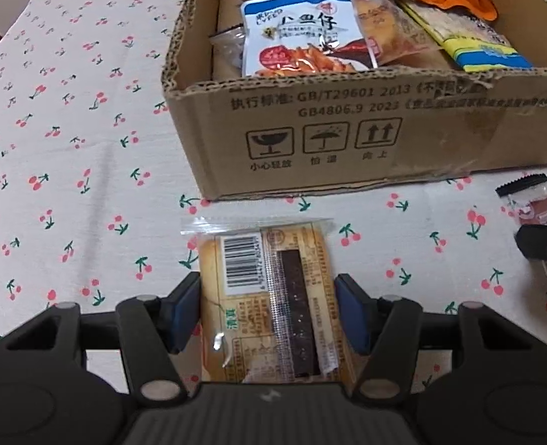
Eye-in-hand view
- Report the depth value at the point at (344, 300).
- Around 130 millimeters.
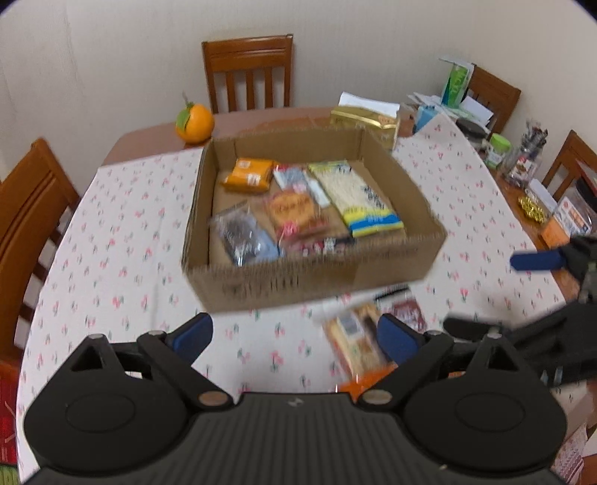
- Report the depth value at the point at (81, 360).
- Around 66 millimeters.
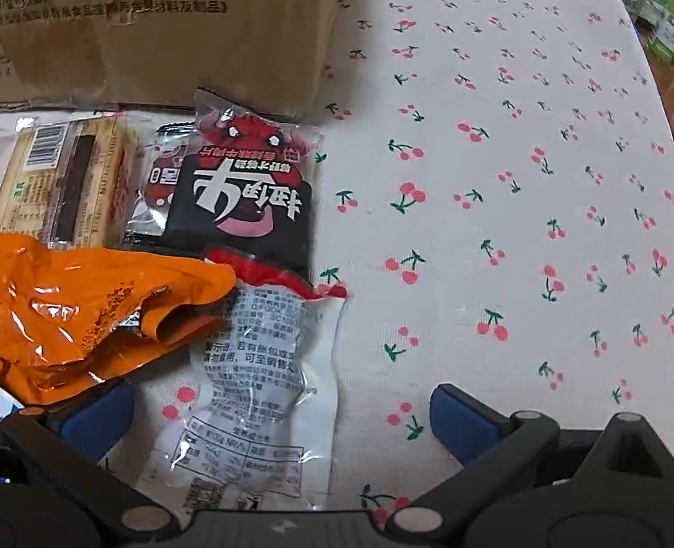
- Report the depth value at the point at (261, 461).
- Around 128 millimeters.
